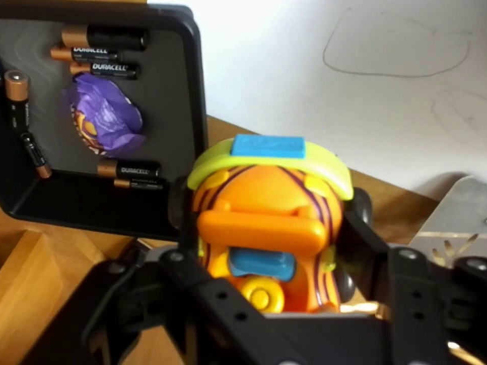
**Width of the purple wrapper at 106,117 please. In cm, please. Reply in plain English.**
Width-wise, the purple wrapper at 106,117 comes in at 3.9cm.

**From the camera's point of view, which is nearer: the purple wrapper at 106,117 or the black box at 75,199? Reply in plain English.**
Of the purple wrapper at 106,117 and the black box at 75,199, the camera is closer to the purple wrapper.

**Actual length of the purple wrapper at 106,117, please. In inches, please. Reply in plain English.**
The object referred to as the purple wrapper at 106,117 is roughly 2.2in long.

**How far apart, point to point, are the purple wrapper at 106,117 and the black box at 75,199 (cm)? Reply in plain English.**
The black box at 75,199 lies at a distance from the purple wrapper at 106,117 of about 9.6cm.

